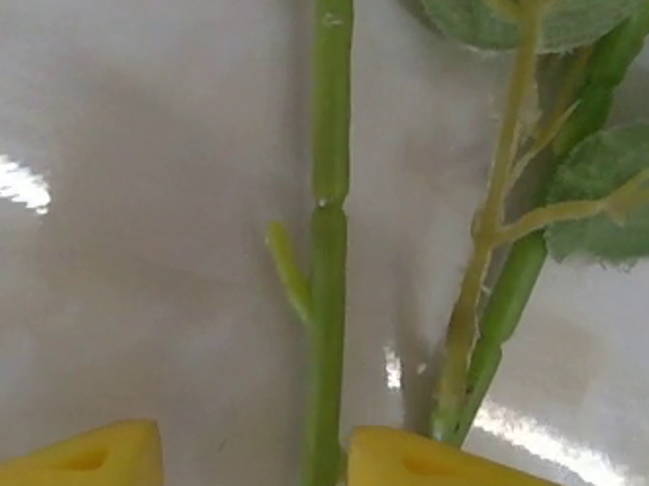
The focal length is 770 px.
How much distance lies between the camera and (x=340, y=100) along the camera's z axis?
100 millimetres

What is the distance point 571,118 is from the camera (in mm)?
108

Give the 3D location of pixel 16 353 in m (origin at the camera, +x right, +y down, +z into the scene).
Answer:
(-0.040, 0.015, 0.099)

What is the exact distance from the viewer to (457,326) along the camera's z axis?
0.364 feet

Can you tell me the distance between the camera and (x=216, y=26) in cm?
9.7

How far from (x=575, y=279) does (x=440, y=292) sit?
2.0 cm

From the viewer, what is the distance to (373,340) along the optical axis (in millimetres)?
110

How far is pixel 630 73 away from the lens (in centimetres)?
11.1

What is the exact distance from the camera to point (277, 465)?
10.9 centimetres

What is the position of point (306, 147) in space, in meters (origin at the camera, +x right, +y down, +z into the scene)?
(-0.002, -0.013, 0.102)

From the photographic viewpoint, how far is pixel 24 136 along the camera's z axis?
9.4 cm

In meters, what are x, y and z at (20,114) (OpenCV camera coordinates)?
(-0.038, -0.016, 0.094)

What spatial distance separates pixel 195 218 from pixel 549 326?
0.175ft

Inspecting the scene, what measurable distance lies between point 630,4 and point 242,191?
56mm

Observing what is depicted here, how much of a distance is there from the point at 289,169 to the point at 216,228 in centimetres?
1.2

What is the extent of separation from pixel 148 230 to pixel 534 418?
0.204 feet

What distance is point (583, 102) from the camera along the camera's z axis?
0.108 meters
